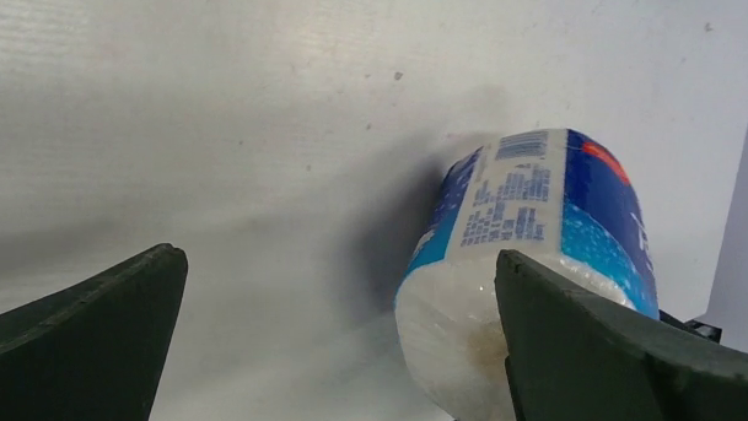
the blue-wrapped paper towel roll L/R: Right
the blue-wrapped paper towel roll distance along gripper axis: 5.9cm
